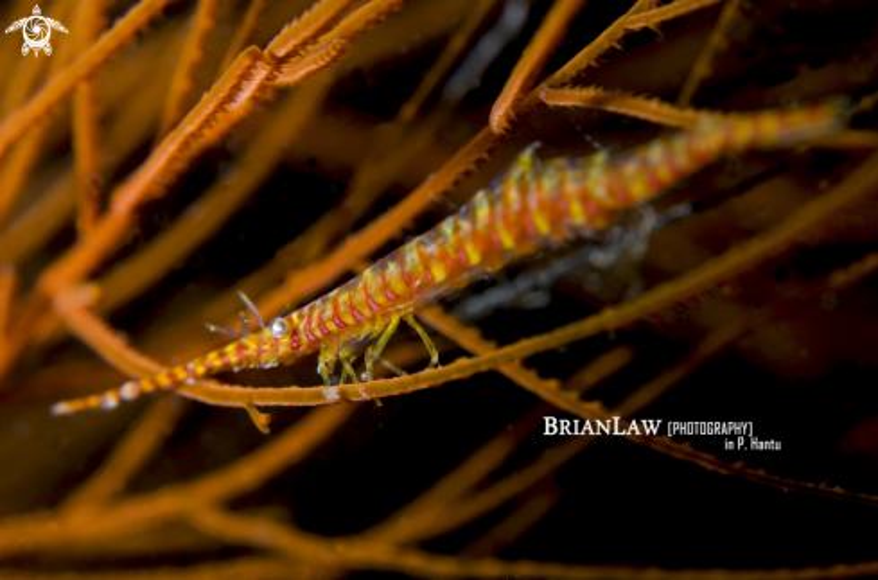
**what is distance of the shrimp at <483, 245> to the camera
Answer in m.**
It's roughly 0.023 meters from the lens.

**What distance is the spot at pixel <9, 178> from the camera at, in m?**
Estimated at 0.030 meters.

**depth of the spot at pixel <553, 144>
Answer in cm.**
It's about 3.3 centimeters away.

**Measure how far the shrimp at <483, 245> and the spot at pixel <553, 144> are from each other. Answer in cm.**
approx 1.3 centimeters

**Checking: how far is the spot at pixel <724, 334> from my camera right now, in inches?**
1.2 inches, roughly.

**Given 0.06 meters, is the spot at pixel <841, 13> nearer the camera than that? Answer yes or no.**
yes

